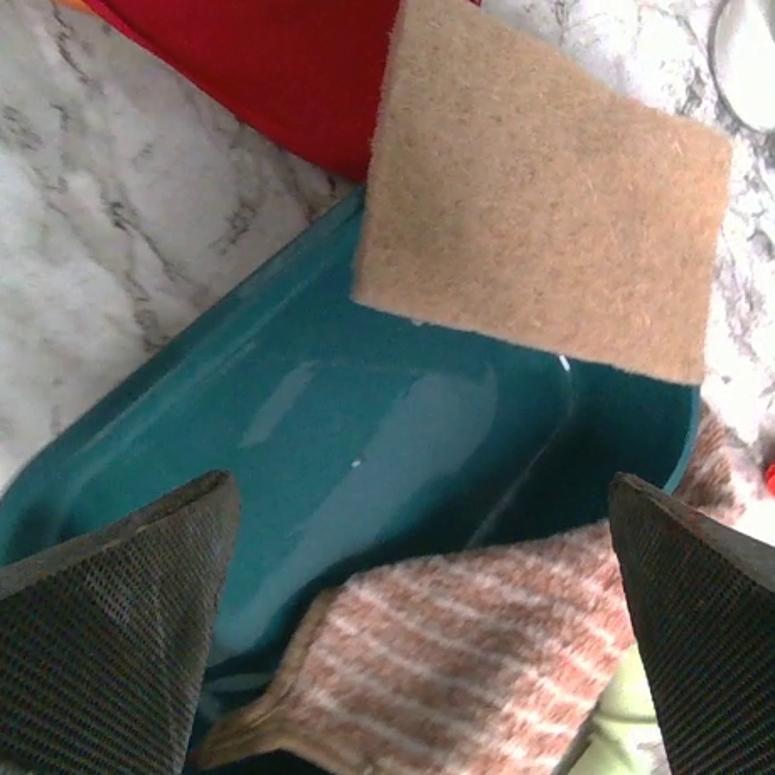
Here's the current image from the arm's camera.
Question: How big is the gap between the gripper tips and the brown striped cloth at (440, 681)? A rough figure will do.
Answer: About 11 cm.

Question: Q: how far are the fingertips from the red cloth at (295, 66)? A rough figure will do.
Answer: 17 cm, roughly.

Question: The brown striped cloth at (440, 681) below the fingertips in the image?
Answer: Yes.

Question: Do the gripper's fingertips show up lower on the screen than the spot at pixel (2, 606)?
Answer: No.

